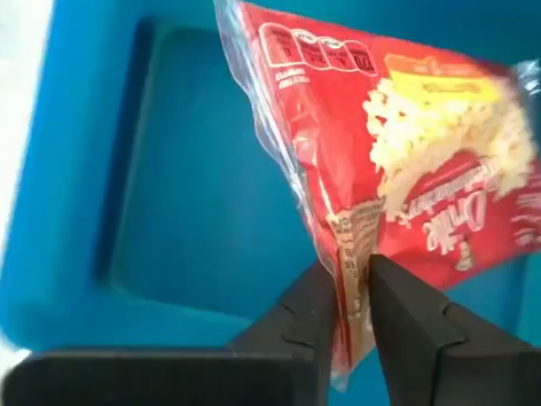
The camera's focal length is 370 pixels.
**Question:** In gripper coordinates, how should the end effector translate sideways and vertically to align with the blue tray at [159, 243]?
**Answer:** 10.5 centimeters to the left, 4.2 centimeters down

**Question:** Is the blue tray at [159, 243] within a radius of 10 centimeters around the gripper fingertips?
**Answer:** no

